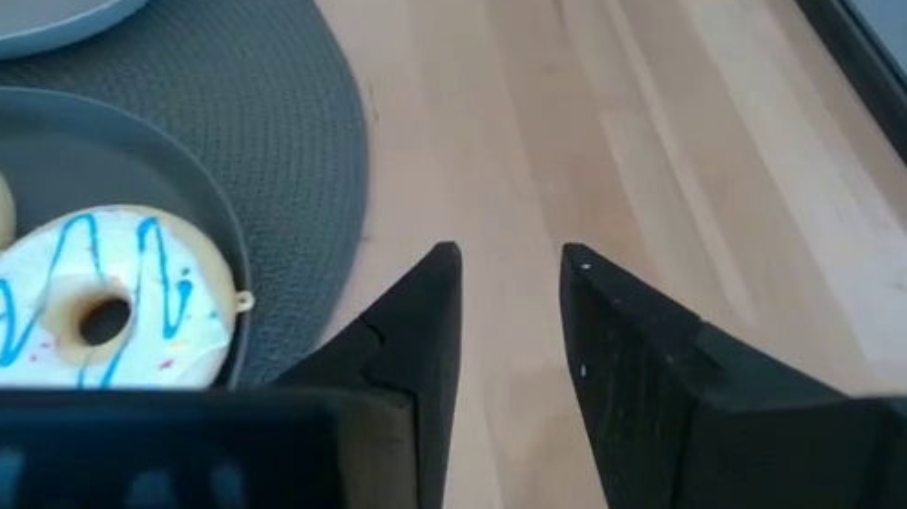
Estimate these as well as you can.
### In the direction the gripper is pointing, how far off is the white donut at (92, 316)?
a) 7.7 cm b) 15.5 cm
a

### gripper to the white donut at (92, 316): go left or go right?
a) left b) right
a

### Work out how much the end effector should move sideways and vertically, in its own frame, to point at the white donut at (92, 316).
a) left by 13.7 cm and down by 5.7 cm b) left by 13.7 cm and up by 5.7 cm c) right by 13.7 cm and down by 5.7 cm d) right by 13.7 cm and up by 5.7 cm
a

